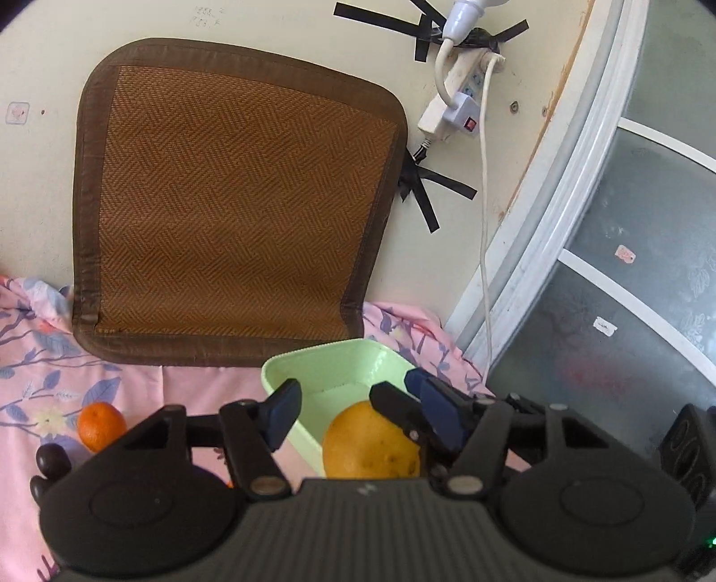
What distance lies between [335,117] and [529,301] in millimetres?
439

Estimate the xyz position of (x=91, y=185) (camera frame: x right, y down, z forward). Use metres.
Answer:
(-0.286, -0.127, 0.240)

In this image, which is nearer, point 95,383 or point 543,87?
point 95,383

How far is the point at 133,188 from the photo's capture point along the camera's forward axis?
26.8 centimetres

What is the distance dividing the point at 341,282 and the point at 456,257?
0.798 feet

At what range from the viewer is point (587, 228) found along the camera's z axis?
1.531ft

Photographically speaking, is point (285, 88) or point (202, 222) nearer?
point (285, 88)

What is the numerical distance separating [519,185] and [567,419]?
59.3 centimetres

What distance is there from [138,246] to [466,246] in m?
0.517

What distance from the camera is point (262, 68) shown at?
0.866 ft

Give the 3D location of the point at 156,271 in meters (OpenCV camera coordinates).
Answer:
(-0.241, -0.042, 0.328)

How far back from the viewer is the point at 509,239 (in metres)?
0.575

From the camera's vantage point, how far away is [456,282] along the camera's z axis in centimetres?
62.5

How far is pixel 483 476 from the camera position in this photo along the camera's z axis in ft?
0.204

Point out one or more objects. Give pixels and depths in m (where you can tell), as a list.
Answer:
- brown woven mat (237, 202): 0.334 m
- power strip (436, 118): 0.366 m
- dark round fruit (51, 459)
- pale green tray (287, 363): 0.304 m
- large yellow citrus fruit (372, 441)

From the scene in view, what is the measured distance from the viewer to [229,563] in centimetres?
3.7

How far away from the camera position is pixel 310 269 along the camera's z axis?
41.9 centimetres

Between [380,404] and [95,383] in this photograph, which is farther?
[95,383]
